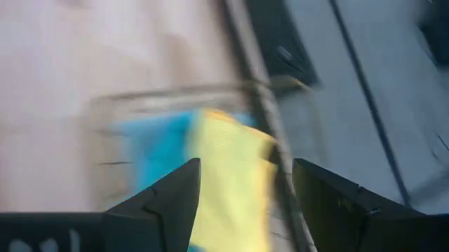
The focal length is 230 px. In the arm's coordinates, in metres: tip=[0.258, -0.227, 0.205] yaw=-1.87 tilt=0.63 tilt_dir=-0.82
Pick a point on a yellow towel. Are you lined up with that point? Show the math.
Yellow towel: at (231, 146)
Spot straight below the gripper: (178, 167)
Gap right in the image ≈ 0.037 m
Gap up in the image ≈ 0.021 m
Image right, in the arm's axes = (cos(yaw), sin(yaw)) = (cos(-1.87), sin(-1.87)) = (-0.295, -0.956)
Image up, in the arm's axes = (-sin(yaw), cos(yaw)) = (0.956, -0.295)
Move = gap right × image right + gap up × image up = 0.037 × (-0.295, -0.956) + 0.021 × (0.956, -0.295) = (0.009, -0.042) m
Goal = tip + move = (0.258, -0.227) + (0.009, -0.042) = (0.267, -0.269) m
Distance to move = √(0.009² + (-0.042)²) = 0.043 m
Lined up (within 0.02 m)? 0.043 ≥ 0.02, so no
